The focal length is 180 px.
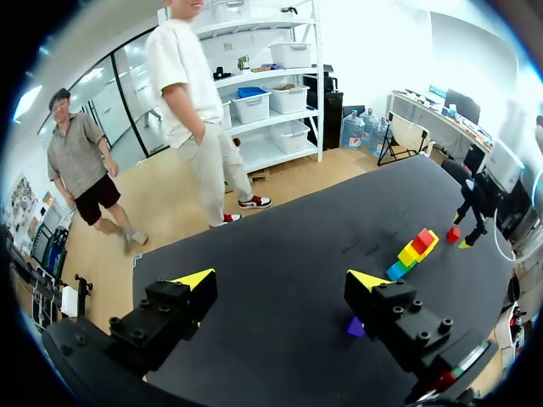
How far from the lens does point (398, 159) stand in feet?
5.621

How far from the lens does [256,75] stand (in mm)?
1039

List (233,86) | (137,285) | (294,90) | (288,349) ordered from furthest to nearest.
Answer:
(233,86)
(294,90)
(137,285)
(288,349)

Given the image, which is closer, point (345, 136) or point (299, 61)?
point (299, 61)

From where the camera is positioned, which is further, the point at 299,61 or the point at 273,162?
the point at 273,162

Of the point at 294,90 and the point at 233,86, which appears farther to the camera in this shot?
the point at 233,86

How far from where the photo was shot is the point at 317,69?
110.1 centimetres

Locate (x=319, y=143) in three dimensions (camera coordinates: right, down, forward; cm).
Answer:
(39.8, -63.8, 168.5)

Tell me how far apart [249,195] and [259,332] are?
1163 millimetres

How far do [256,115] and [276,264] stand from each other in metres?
1.258

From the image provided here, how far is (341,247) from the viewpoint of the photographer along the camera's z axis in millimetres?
364

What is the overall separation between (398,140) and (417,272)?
1.629 m

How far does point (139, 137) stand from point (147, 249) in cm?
209.8

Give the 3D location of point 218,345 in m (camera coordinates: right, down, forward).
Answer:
(-0.113, 0.255, 0.241)

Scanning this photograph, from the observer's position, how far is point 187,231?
134.7 cm

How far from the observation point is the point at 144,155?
237.2cm

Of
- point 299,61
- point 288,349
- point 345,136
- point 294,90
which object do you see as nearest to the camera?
point 288,349

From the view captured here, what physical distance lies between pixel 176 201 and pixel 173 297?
184.2 centimetres

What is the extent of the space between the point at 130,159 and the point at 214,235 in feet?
10.654

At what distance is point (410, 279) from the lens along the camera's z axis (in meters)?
0.284

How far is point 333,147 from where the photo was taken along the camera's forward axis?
1956 millimetres

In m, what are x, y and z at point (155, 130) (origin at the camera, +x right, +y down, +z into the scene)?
(-2.059, -1.281, 2.234)

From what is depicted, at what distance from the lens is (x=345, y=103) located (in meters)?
1.809
